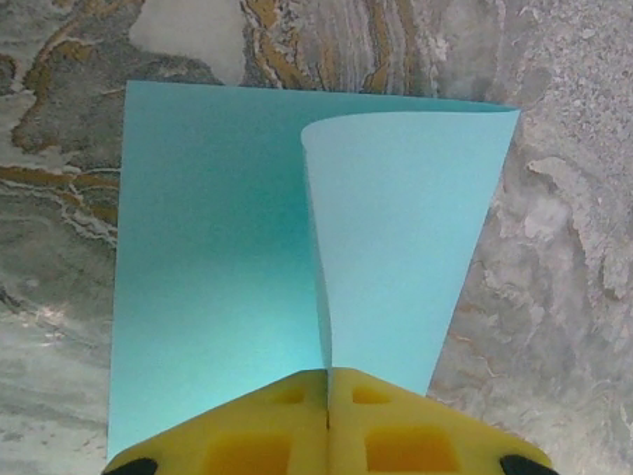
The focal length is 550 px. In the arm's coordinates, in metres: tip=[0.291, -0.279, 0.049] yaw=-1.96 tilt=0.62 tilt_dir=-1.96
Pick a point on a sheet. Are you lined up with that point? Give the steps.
Sheet: at (217, 247)
Spot straight below the gripper: (234, 302)
Gap right in the picture: about -0.003 m
Gap up in the picture: about 0.015 m
Picture right, in the arm's axes = (cos(yaw), sin(yaw)) = (cos(-1.96), sin(-1.96)) = (-0.379, -0.925)
Picture up, in the arm's axes = (-sin(yaw), cos(yaw)) = (0.925, -0.379)
Move = gap right * picture right + gap up * picture up = -0.003 * (-0.379, -0.925) + 0.015 * (0.925, -0.379) = (0.015, -0.003) m
New position = tip + move = (0.291, -0.279) + (0.015, -0.003) = (0.306, -0.282) m
Distance to move = sqrt(0.015^2 + (-0.003)^2) = 0.015 m
Lined up (within 0.02 m)? 0.015 < 0.02, so yes
